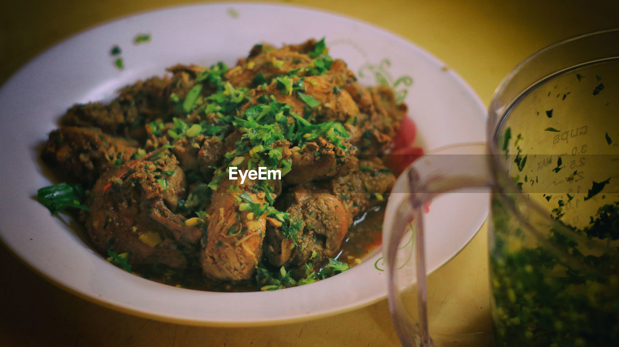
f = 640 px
[INFO] the chopped green herb garnish at pixel [62, 197] breadth: 1.4 cm
[INFO] the chopped green herb garnish at pixel [62, 197] real-world length: 2.5 cm
[INFO] the chopped green herb garnish at pixel [62, 197] camera distance: 33.0 cm
